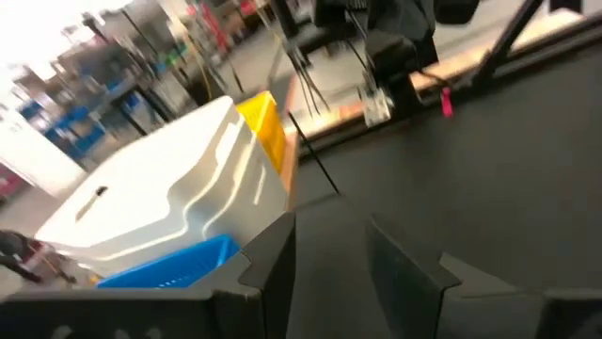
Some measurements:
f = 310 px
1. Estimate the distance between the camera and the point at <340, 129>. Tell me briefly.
Around 0.683m.
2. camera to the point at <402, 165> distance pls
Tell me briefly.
Depth: 0.522m.
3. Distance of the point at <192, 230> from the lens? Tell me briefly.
Roughly 0.237m.
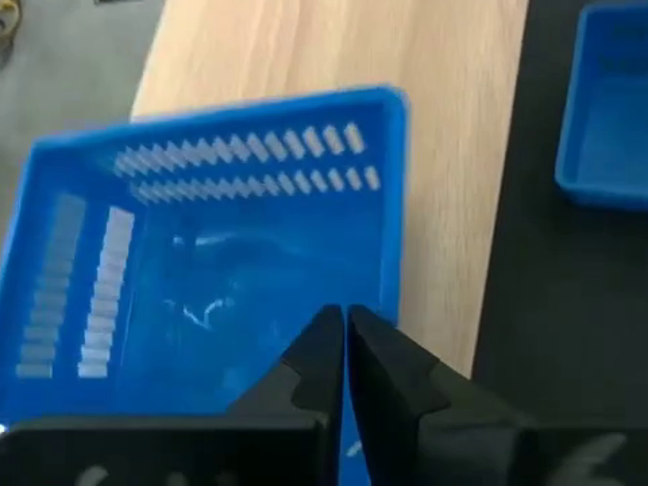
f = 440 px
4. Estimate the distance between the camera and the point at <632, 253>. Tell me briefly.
Around 0.272m.
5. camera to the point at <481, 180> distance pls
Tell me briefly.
Depth: 0.173m.
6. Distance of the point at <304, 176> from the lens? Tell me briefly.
Roughly 0.171m.
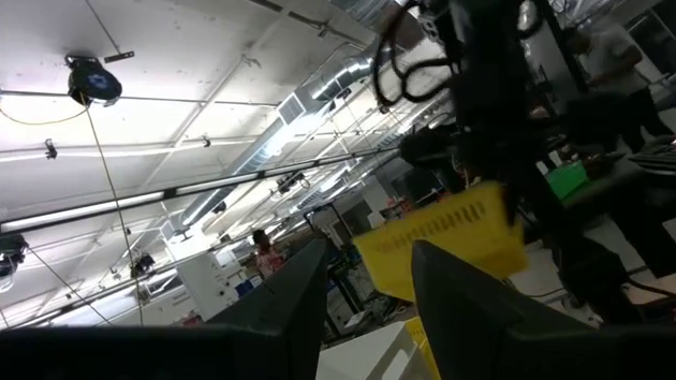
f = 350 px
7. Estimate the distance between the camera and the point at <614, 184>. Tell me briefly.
Around 0.841m.
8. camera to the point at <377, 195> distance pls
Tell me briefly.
Depth: 4.859m.
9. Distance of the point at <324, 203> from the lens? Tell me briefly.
Roughly 4.915m.
